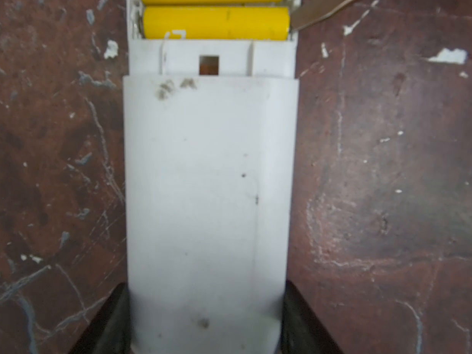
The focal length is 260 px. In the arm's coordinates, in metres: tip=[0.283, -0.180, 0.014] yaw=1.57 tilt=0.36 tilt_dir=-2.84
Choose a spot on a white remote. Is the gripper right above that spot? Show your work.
White remote: at (208, 180)
Spot straight below the gripper: (206, 299)
Offset right in the picture: about 0.002 m
Offset up in the picture: about 0.044 m
Picture right, in the arm's axes = (cos(yaw), sin(yaw)) = (cos(1.57), sin(1.57)) = (0.001, 1.000)
Picture up, in the arm's axes = (-sin(yaw), cos(yaw)) = (-1.000, 0.001)
Move = offset right * picture right + offset up * picture up = 0.002 * (0.001, 1.000) + 0.044 * (-1.000, 0.001) = (-0.044, 0.002) m
Goal = tip + move = (0.283, -0.180) + (-0.044, 0.002) = (0.239, -0.178) m
Distance to move = sqrt((-0.044)^2 + 0.002^2) = 0.044 m
Lined up (within 0.02 m)? 0.044 >= 0.02, so no
